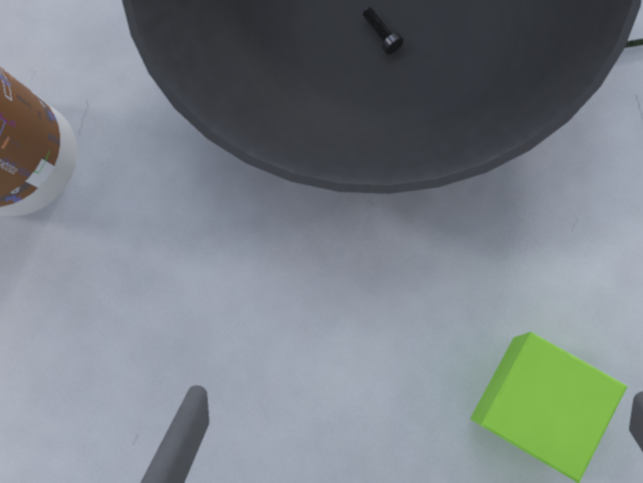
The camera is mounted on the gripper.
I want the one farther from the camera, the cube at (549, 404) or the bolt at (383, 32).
The bolt is further.
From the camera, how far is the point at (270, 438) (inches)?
It's roughly 10.4 in from the lens.
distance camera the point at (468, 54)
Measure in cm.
Estimated at 28.1 cm.
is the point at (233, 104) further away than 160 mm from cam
yes
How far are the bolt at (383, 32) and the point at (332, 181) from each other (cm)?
About 9.7 cm, straight-line.
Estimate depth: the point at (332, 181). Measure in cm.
About 21.7 cm from the camera.
